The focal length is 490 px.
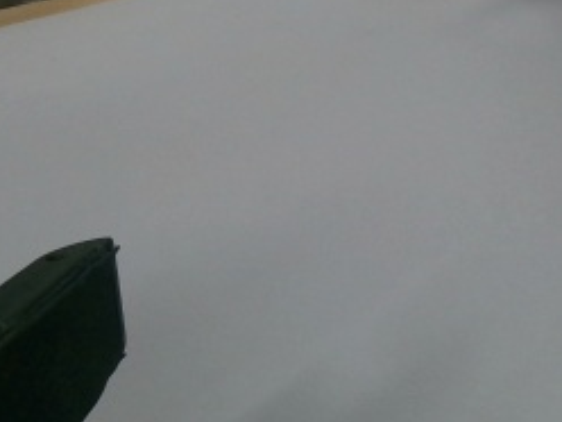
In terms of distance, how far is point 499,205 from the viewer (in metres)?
0.197

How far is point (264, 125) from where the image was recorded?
0.244 metres

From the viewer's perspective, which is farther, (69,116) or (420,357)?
(69,116)

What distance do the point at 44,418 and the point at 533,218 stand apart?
18.2 cm

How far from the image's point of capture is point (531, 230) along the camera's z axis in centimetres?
18.5

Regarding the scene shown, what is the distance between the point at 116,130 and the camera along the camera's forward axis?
24.4cm

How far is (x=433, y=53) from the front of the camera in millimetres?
298

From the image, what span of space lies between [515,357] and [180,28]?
0.936 feet

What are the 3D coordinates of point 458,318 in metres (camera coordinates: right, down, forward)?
(0.058, 0.035, 0.157)

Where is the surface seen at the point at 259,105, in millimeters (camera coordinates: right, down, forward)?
(-11, -55, 259)

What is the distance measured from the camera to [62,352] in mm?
74

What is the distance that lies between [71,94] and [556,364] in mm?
259

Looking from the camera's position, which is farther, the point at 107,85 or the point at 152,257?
the point at 107,85

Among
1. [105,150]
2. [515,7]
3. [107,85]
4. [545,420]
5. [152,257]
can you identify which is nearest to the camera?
[545,420]

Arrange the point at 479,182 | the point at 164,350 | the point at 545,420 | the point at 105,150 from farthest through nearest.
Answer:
the point at 105,150, the point at 479,182, the point at 164,350, the point at 545,420

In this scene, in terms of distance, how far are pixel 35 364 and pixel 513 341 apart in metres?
0.136

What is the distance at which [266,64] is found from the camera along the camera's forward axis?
29.1 centimetres

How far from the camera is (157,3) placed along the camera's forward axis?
0.367 m

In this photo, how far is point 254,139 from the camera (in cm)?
23.6

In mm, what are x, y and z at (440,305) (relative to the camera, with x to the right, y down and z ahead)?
(54, 32, 161)

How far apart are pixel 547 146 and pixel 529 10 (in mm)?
174

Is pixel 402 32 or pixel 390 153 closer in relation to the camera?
pixel 390 153

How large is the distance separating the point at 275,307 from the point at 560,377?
3.54 inches
